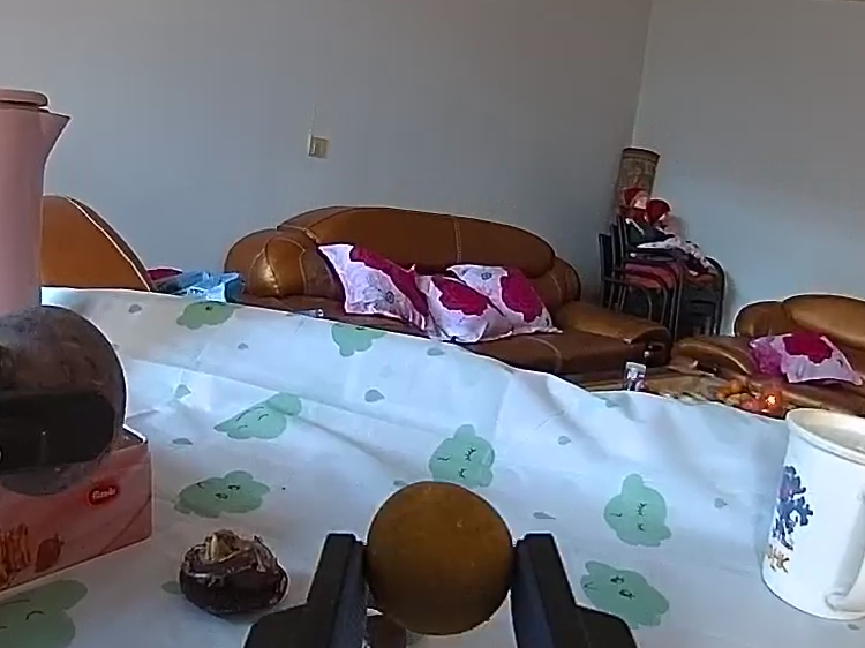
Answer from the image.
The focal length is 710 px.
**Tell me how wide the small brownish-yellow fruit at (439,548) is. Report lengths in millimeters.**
About 24 millimeters.

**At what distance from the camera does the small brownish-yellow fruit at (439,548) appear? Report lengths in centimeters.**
About 11.3 centimeters.

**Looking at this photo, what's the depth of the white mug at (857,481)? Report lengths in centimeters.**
About 30.5 centimeters.

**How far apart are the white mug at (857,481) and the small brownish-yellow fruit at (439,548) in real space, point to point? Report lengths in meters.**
About 0.286 meters.

